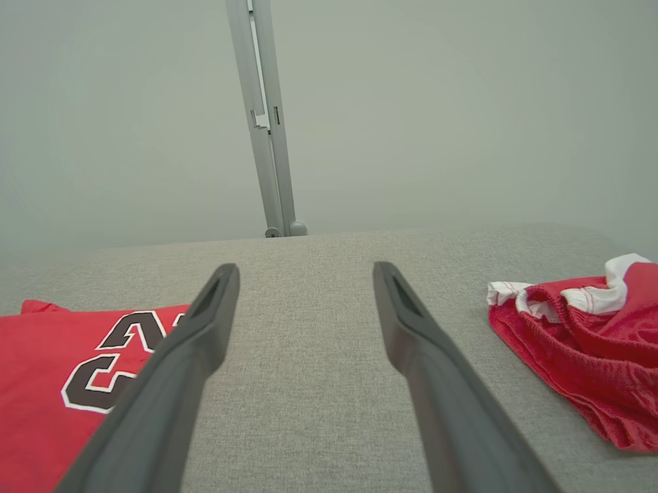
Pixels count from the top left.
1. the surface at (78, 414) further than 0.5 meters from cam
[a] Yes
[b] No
[b] No
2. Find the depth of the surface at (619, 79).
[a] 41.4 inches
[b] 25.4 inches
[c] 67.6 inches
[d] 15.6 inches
[b] 25.4 inches
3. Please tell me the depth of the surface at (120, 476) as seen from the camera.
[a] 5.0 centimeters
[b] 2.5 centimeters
[a] 5.0 centimeters
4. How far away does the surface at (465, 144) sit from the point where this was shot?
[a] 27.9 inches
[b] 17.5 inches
[a] 27.9 inches
